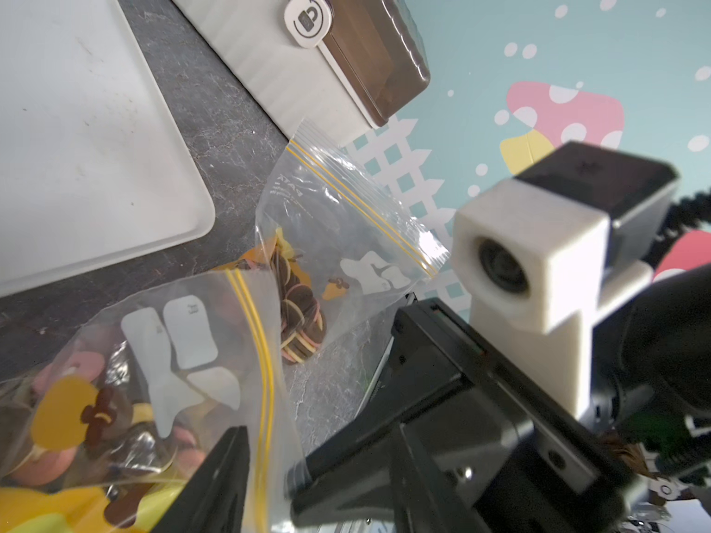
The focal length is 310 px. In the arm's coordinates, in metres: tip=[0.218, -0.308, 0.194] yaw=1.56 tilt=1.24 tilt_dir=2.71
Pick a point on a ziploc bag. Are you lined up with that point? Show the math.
Ziploc bag: at (75, 448)
Going straight down, the gripper lands at: (96, 466)
Offset right in the picture ~ -0.037 m
Offset up in the picture ~ 0.002 m
Picture right, in the arm's axes = (cos(yaw), sin(yaw)) = (cos(1.56), sin(1.56)) = (0.011, 1.000)
Picture up, in the arm's axes = (-sin(yaw), cos(yaw)) = (-1.000, 0.011)
Move = offset right * picture right + offset up * picture up = -0.037 * (0.011, 1.000) + 0.002 * (-1.000, 0.011) = (-0.002, -0.037) m
Goal = tip + move = (0.218, -0.308) + (-0.002, -0.037) = (0.216, -0.345) m
Distance to move = sqrt((-0.002)**2 + (-0.037)**2) = 0.037 m
Lined up (within 0.02 m)? 0.037 >= 0.02, so no
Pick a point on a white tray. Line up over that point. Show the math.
White tray: at (35, 178)
Going straight down, the gripper lands at: (96, 466)
Offset right in the picture ~ -0.095 m
Offset up in the picture ~ 0.158 m
Picture right, in the arm's axes = (cos(yaw), sin(yaw)) = (cos(1.56), sin(1.56)) = (0.011, 1.000)
Picture up, in the arm's axes = (-sin(yaw), cos(yaw)) = (-1.000, 0.011)
Move = offset right * picture right + offset up * picture up = -0.095 * (0.011, 1.000) + 0.158 * (-1.000, 0.011) = (-0.159, -0.093) m
Goal = tip + move = (0.218, -0.308) + (-0.159, -0.093) = (0.059, -0.401) m
Distance to move = sqrt((-0.159)**2 + (-0.093)**2) = 0.184 m
Already lined up (within 0.02 m)? 0.184 >= 0.02, so no
